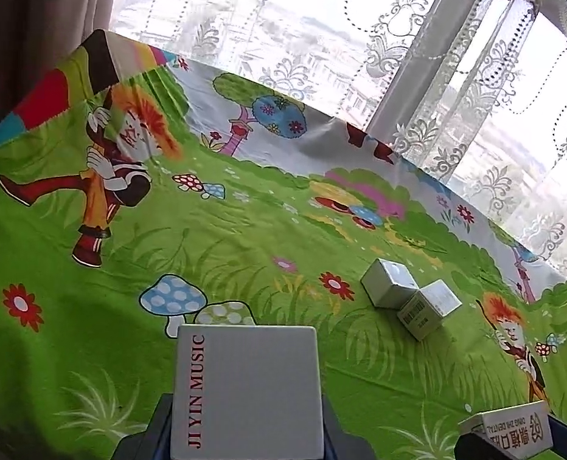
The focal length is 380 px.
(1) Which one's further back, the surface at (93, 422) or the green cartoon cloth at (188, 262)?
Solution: The green cartoon cloth at (188, 262).
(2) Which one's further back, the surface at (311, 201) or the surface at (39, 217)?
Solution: The surface at (311, 201).
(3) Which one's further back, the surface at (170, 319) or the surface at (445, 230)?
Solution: The surface at (445, 230).
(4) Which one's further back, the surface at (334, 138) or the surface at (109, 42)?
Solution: The surface at (334, 138).
